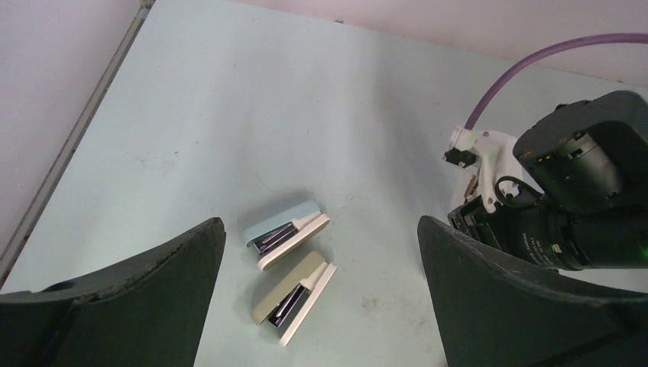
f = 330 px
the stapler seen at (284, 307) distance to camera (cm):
35.1
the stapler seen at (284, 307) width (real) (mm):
44
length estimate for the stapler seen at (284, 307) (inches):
3.5
